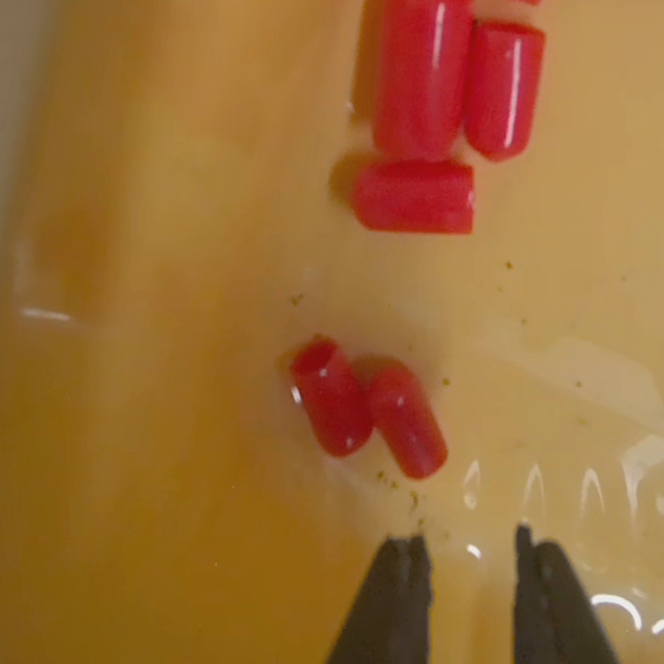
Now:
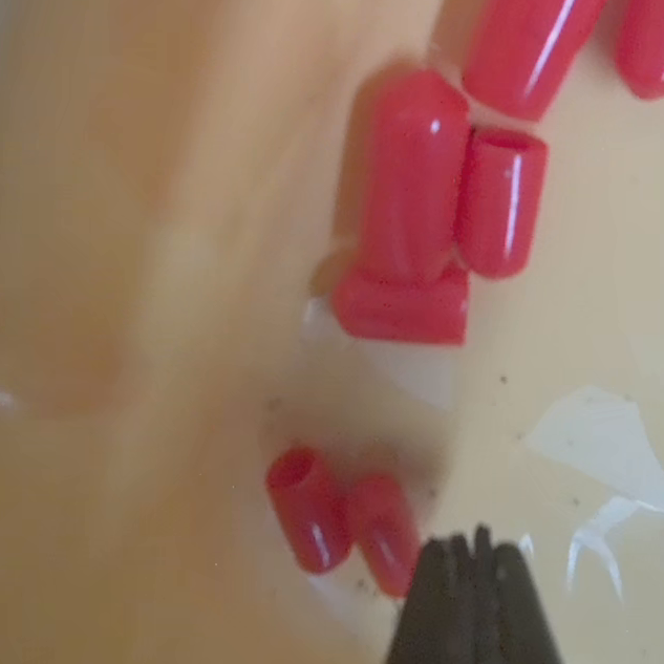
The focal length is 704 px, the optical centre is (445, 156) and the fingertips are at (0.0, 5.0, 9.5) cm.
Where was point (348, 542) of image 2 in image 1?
[369, 427]
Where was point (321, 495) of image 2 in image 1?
[342, 383]
